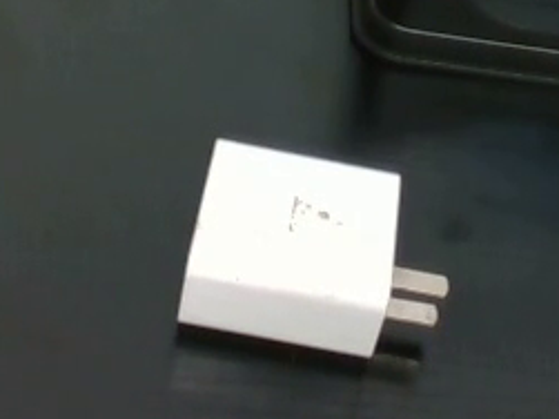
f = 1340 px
(1) is the white plug adapter at <297, 232> over 10 cm wide
Yes or no?
Solution: no
(2) Along its longest axis, how long is the white plug adapter at <297, 232> in cm? Tell me briefly.
Solution: Maybe 6.9 cm.
(3) depth of the white plug adapter at <297, 232>
(Unit: cm) Tell me briefly.
Solution: About 34.7 cm from the camera.
